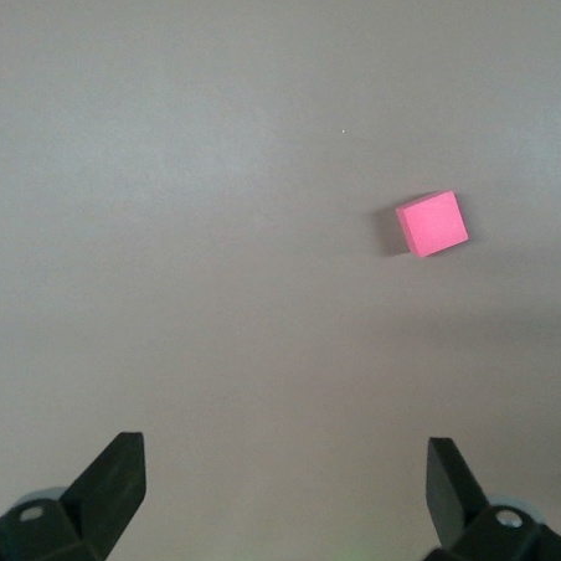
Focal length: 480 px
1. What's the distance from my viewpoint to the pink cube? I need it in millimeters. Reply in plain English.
Roughly 543 millimetres from the viewpoint.
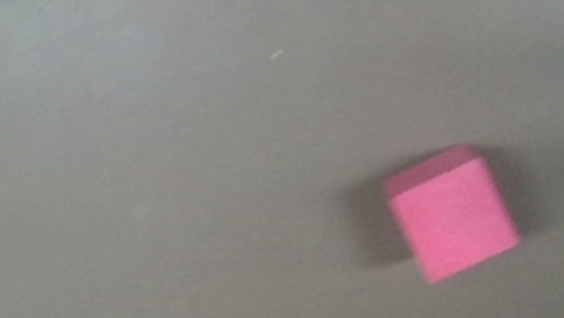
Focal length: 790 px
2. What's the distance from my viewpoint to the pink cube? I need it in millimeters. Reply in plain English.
Roughly 483 millimetres from the viewpoint.
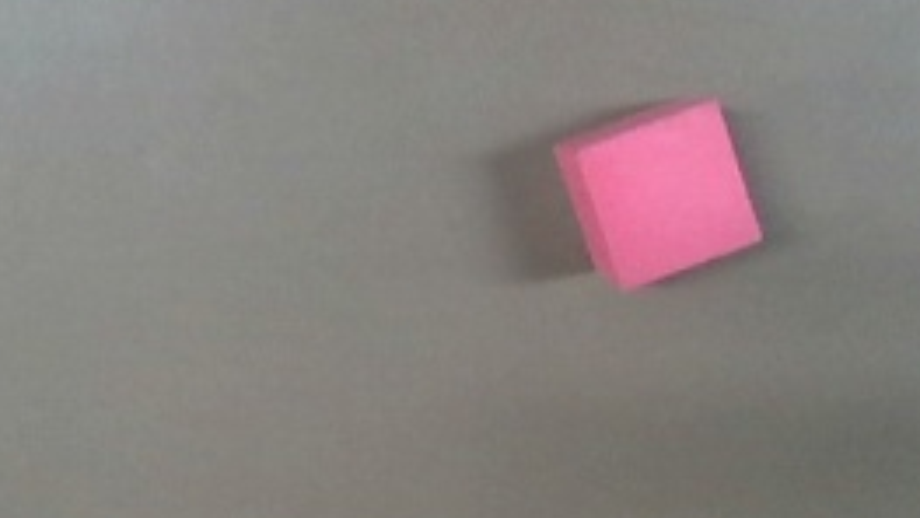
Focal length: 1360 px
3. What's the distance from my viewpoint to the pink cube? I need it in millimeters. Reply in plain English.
Roughly 533 millimetres from the viewpoint.
